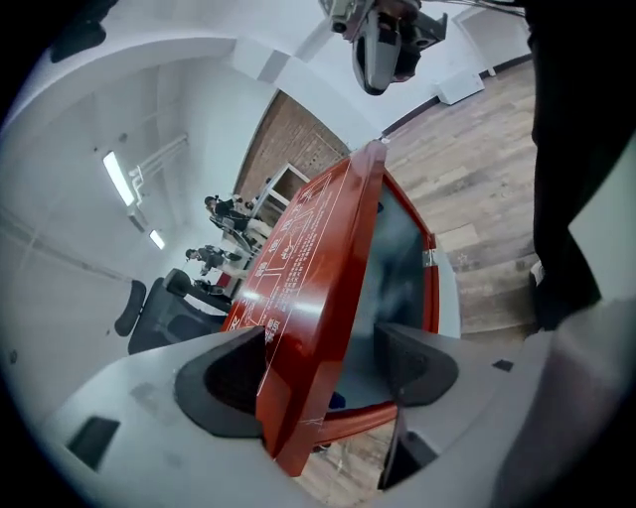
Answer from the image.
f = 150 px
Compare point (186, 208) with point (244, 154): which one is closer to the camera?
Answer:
Point (244, 154).
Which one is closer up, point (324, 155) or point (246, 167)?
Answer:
Point (324, 155).
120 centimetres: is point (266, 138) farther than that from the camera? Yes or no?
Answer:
Yes.
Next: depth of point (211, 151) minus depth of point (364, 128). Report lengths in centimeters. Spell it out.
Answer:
Sixty-nine centimetres.
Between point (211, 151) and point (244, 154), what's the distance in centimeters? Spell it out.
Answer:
Eighty centimetres.
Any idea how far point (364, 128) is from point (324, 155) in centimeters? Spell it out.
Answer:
Seventy-eight centimetres.
